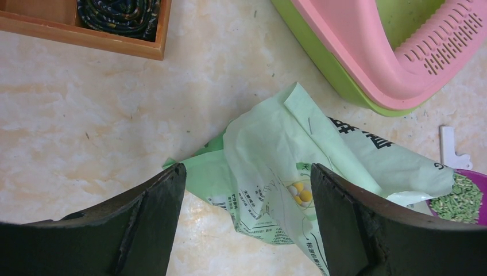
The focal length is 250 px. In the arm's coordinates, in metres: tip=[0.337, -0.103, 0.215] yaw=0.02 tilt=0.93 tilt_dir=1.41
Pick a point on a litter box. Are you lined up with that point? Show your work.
Litter box: at (386, 65)
Spot straight below the gripper: (213, 157)
Error right in the picture ≈ 0.182 m
Error up in the picture ≈ 0.106 m
Picture right, in the arm's axes = (cos(yaw), sin(yaw)) = (cos(0.02), sin(0.02)) = (1.000, 0.020)
Picture up, in the arm's axes = (-sin(yaw), cos(yaw)) = (-0.020, 1.000)
Move = error right * picture right + error up * picture up = 0.182 * (1.000, 0.020) + 0.106 * (-0.020, 1.000) = (0.180, 0.110) m
New position = tip + move = (0.337, -0.103) + (0.180, 0.110) = (0.517, 0.007) m
Length of the move = sqrt(0.180^2 + 0.110^2) = 0.211 m
Lined up (within 0.02 m)? 0.211 >= 0.02, so no
